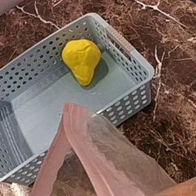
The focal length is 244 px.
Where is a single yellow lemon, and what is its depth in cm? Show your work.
Position in the image: (81, 60)
Endpoints: (69, 69), (99, 49)
Span in pixels = √((99 − 69)² + (69 − 49)²) = 36 px
True span ≈ 6.8 cm
Depth = focal length × true span / span in pixels = 244 × 6.8 / 36 = 46.1 cm
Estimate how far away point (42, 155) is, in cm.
34.1
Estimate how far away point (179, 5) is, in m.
0.518
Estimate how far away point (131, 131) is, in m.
0.409
